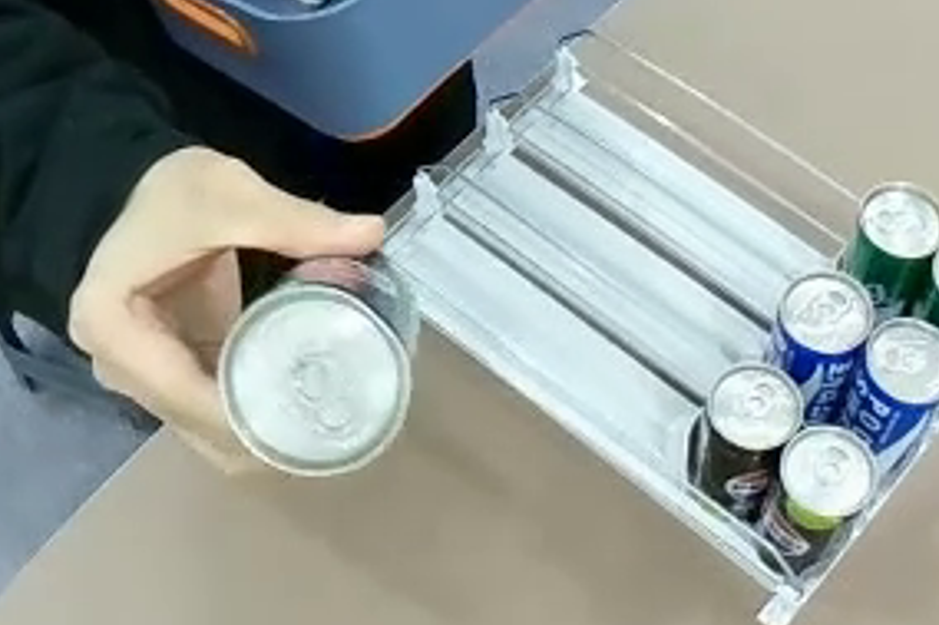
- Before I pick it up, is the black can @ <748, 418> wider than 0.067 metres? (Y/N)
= N.
